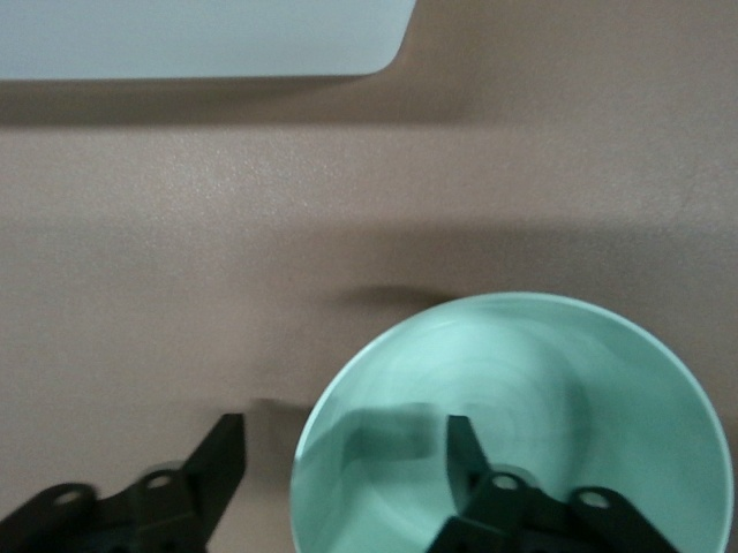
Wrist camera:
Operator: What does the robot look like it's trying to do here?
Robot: It seems to be about to grasp a bowl by its rim.
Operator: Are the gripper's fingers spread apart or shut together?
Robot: Spread apart (open)
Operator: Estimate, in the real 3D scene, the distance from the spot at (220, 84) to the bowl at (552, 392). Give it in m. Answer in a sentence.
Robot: The estimated distance from the bowl at (552, 392) to the spot at (220, 84) is 0.157 m.
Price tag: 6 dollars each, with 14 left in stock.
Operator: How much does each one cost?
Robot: Each one costs 6 dollars.
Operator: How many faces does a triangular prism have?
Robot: Five faces
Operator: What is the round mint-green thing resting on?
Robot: A plain brownish surface
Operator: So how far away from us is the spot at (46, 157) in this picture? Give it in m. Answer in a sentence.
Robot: The spot at (46, 157) sits 0.153 m from the camera.
